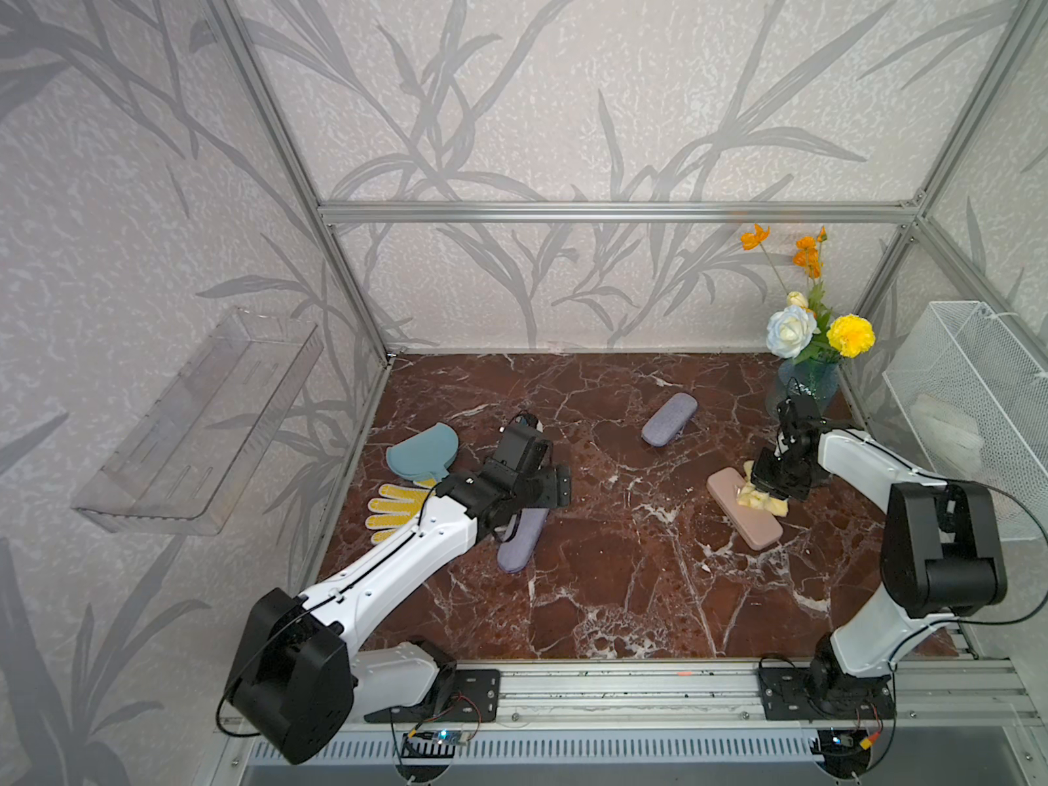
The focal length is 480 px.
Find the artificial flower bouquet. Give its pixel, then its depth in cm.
(839, 338), 84.1 cm
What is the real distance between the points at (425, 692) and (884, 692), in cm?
68.7
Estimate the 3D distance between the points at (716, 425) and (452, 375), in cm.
64.4
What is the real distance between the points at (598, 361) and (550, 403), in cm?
17.9
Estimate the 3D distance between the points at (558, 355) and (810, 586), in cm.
75.0
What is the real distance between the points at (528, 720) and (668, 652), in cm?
24.3
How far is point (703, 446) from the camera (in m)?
1.06
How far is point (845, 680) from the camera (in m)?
0.64
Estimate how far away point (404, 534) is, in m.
0.51
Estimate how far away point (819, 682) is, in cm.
67.2
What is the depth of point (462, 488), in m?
0.58
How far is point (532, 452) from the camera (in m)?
0.65
